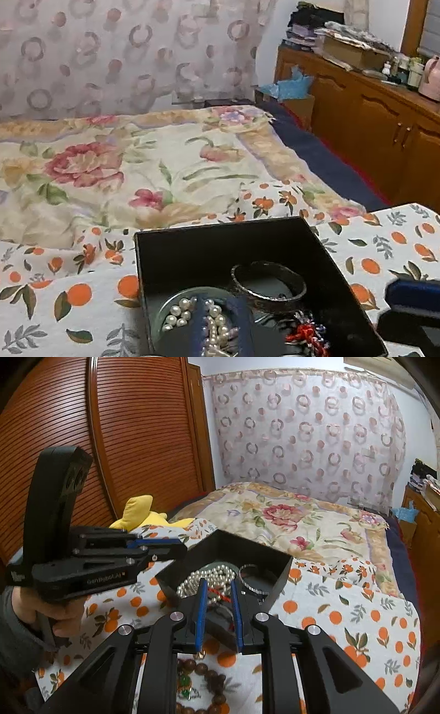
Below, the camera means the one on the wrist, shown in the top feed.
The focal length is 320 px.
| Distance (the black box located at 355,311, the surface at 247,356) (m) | 0.12 |
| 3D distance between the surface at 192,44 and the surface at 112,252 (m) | 1.63 |
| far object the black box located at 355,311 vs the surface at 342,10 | surface at 342,10 |
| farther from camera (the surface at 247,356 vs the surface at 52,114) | surface at 52,114 |
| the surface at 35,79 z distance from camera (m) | 1.57 |
